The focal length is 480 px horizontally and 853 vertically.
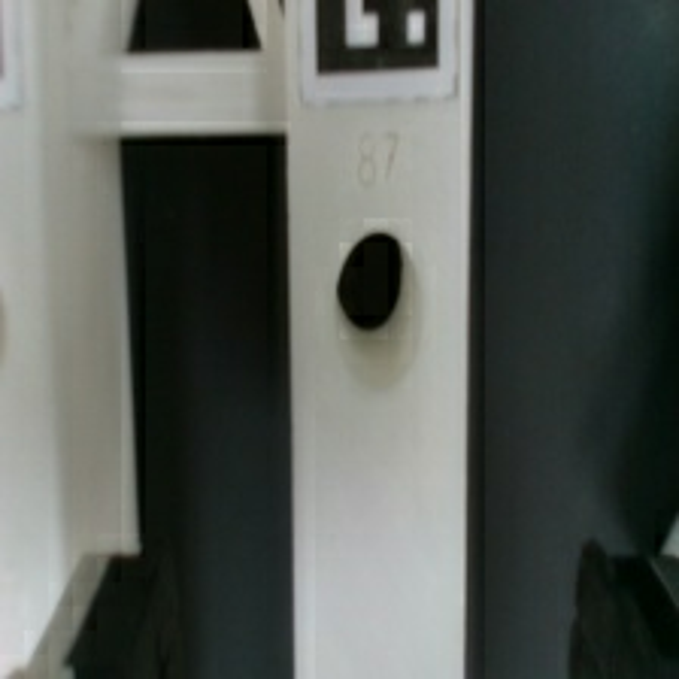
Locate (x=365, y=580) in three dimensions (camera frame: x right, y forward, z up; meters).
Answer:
(0.004, 0.084, -0.024)

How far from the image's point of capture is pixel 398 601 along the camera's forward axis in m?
0.09

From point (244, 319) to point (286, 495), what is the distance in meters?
0.03

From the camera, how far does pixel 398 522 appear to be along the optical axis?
83 mm

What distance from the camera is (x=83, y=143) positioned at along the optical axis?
89 mm

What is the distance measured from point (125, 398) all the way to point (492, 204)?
0.09 meters

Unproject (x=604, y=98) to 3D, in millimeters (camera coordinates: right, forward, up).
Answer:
(57, 105, 29)

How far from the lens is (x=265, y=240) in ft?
0.35

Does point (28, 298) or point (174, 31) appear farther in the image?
point (174, 31)

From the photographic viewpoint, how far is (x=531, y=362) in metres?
0.11

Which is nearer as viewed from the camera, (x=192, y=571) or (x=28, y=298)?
(x=28, y=298)

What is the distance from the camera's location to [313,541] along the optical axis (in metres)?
0.08

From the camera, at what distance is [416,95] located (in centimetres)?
7.7

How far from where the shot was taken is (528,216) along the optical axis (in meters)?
0.11

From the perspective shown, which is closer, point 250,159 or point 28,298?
point 28,298

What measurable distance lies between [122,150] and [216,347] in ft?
0.10

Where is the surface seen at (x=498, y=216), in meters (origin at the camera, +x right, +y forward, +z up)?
(0.035, 0.107, 0.015)

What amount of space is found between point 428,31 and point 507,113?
37mm

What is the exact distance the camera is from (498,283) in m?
0.11

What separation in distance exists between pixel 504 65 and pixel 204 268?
71 mm
